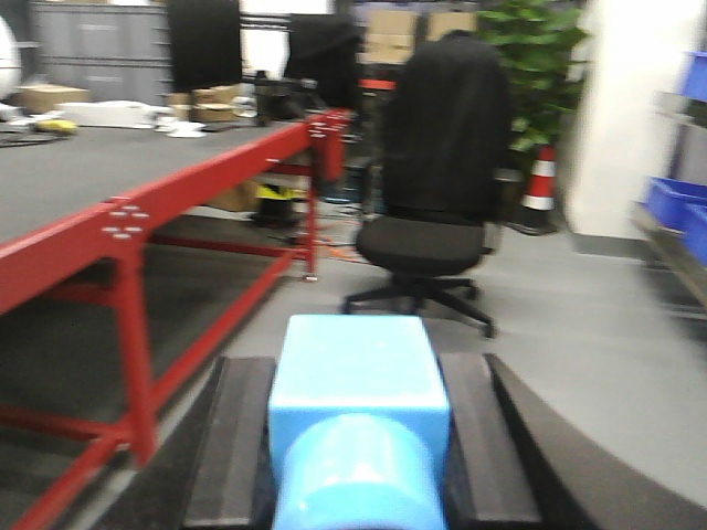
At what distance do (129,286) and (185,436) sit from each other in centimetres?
117.4

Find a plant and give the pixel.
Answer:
(531, 54)

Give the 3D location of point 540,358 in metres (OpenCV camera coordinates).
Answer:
(0.692, 0.409, 2.018)

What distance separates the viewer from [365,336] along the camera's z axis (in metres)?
0.11

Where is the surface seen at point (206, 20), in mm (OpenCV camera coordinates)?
(-504, -785, 1905)

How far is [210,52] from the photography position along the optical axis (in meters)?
1.96

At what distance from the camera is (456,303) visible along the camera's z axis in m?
2.12

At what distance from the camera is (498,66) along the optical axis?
2.05 m

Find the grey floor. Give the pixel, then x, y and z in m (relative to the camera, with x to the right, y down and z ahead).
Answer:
(576,319), at (0.933, 0.303, 2.292)

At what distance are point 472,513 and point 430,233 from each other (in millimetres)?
2005

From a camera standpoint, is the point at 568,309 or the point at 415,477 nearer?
the point at 415,477

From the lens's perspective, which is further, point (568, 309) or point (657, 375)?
point (568, 309)

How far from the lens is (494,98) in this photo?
2.08 m

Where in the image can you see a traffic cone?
(538,182)

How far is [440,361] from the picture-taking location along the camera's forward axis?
105 millimetres

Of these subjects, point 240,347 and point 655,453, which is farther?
point 240,347

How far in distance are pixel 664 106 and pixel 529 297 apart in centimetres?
108.2

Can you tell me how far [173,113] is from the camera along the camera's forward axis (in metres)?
2.11

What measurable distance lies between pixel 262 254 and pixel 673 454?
72.14 inches

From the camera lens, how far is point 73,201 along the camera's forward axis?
113.7 centimetres
